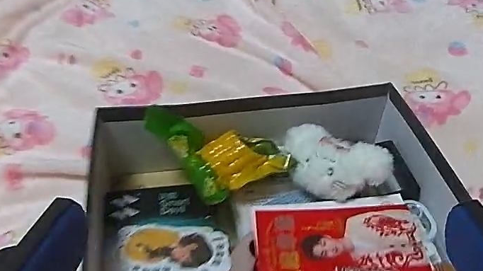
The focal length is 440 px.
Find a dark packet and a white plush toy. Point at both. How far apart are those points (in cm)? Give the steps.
Dark packet: pixel (146, 206), depth ≈ 38.4 cm
White plush toy: pixel (340, 160), depth ≈ 39.1 cm
Difference across the image ≈ 18.4 cm
Depth difference = 39.1 - 38.4 = 0.7 cm
Distance = √(difference across the image² + depth difference²) = √(18.4² + 0.7²) = 18.4 cm
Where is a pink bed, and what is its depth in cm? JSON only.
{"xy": [53, 14], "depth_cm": 66.1}
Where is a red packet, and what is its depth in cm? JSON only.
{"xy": [343, 251], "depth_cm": 33.3}
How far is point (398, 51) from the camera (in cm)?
59.7
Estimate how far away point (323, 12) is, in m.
0.684
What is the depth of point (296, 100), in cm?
43.6
